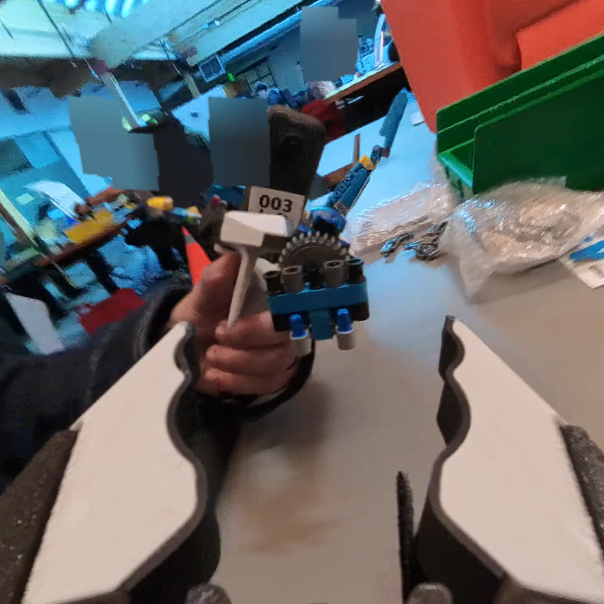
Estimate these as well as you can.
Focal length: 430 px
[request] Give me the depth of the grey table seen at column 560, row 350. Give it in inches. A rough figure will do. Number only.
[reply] 10
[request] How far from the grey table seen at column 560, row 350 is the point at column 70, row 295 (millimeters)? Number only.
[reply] 4953
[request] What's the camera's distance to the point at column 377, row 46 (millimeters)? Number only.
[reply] 3818
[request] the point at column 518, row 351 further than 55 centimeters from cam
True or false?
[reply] False.
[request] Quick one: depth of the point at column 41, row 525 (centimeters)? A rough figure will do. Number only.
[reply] 7
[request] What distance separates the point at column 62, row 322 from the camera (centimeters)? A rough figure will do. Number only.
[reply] 422
